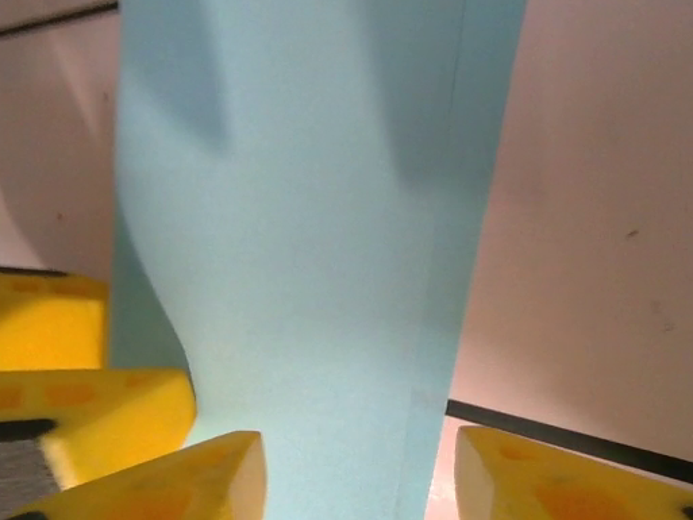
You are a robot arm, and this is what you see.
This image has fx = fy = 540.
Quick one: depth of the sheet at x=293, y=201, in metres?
0.134
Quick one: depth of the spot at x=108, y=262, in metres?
0.181
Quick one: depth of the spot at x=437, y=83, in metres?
0.111
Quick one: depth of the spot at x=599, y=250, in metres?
0.097
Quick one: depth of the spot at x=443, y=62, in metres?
0.110
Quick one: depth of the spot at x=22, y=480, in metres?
0.095
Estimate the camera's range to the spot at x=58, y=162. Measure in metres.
0.191
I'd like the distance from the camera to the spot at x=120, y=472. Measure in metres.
0.075
